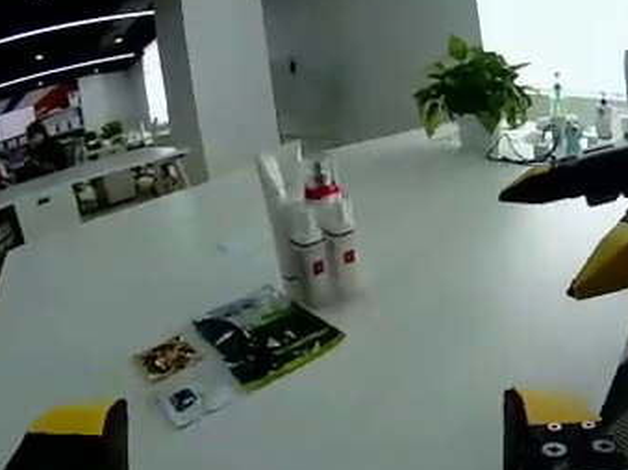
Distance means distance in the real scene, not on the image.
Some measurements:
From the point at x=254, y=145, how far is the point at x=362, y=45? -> Approximately 1.238m.
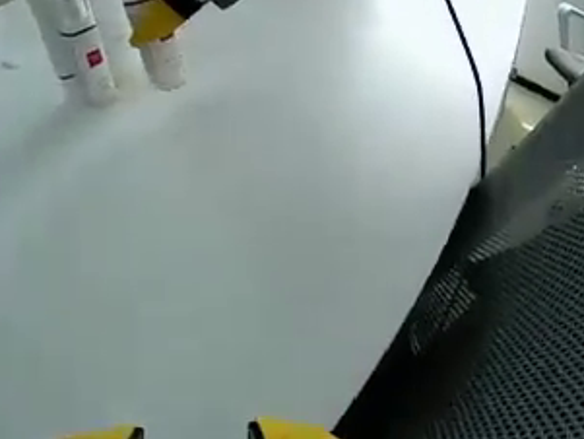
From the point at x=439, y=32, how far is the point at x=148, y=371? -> Approximately 0.546m.
